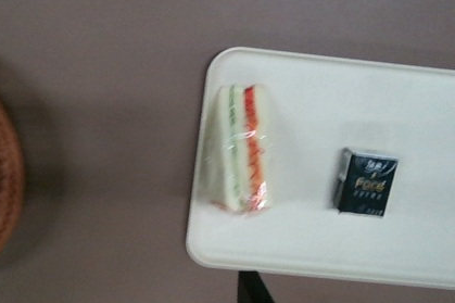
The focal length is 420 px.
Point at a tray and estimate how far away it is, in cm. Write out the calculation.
Position in the image: (446, 122)
Opposite edges: (343, 278), (366, 62)
Size in pixels = √((366 - 343)² + (278 - 62)²) = 217 px
Physical size ≈ 26.8 cm
Depth = focal length × physical size / size in pixels = 420 × 26.8 / 217 = 51.9 cm
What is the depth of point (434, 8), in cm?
45.4
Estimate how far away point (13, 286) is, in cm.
54.0
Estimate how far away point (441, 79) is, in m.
0.471
